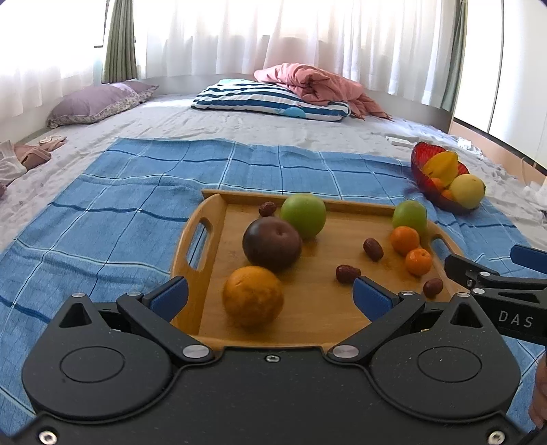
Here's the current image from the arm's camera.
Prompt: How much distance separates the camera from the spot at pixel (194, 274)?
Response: The camera is 24.4 cm from the spot at pixel (194, 274).

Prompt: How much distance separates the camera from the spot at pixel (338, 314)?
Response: The camera is 24.1 cm from the spot at pixel (338, 314).

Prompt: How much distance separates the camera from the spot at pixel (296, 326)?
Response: The camera is 22.7 cm from the spot at pixel (296, 326).

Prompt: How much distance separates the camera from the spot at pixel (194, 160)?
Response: The camera is 51.7 cm from the spot at pixel (194, 160).

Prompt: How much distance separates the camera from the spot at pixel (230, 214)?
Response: The camera is 36.6 cm from the spot at pixel (230, 214).

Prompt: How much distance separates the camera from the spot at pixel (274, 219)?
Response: The camera is 28.2 cm from the spot at pixel (274, 219).

